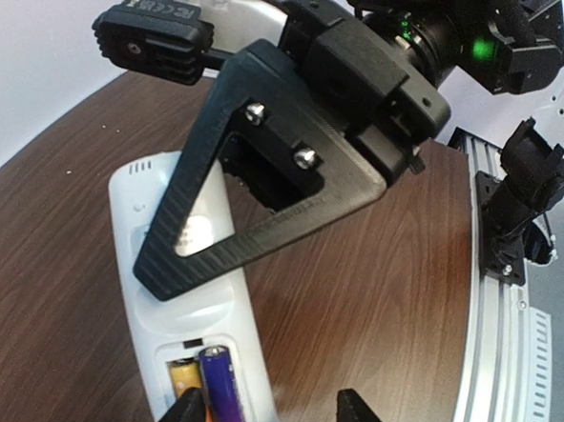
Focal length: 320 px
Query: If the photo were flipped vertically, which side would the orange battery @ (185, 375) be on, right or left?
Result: left
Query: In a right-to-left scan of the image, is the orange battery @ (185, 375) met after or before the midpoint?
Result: after
